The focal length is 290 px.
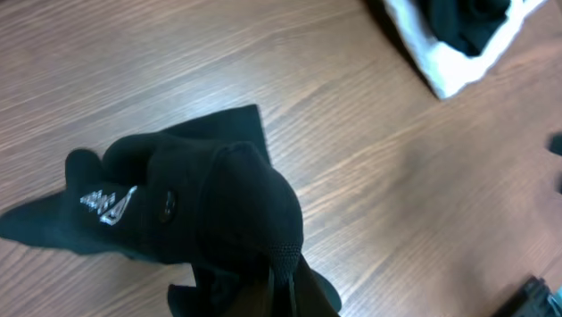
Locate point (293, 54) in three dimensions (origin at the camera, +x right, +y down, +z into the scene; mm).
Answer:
(20, -159, 445)

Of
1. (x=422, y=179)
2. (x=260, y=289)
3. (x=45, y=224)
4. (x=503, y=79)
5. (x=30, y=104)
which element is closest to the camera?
(x=260, y=289)

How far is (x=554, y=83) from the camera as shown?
23.72 inches

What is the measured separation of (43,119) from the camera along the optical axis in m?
0.346

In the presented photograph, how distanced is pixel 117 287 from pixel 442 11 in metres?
0.564

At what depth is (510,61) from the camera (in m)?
0.574

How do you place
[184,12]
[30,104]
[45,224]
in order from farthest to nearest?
[184,12], [30,104], [45,224]

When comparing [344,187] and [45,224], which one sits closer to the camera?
[45,224]

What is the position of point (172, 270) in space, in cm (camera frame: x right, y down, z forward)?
(-13.8, 14.2, 36.8)

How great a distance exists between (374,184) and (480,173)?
0.227 metres

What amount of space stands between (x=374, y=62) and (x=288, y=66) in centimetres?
15.2

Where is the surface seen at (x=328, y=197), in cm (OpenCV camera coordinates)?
(7.2, 5.9, 43.7)

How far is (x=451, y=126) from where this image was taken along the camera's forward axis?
517 mm

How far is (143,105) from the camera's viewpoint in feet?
1.241

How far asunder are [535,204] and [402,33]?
430mm

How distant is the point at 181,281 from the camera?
0.370 m

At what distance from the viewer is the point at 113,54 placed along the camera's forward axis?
37.4cm

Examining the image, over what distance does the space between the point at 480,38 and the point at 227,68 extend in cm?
37.9

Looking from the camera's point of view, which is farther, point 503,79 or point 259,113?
point 503,79

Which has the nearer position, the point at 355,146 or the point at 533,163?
the point at 355,146

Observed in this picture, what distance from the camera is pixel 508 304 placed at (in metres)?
0.512

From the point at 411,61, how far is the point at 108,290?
1.873 ft

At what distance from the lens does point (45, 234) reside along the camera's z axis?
317 millimetres
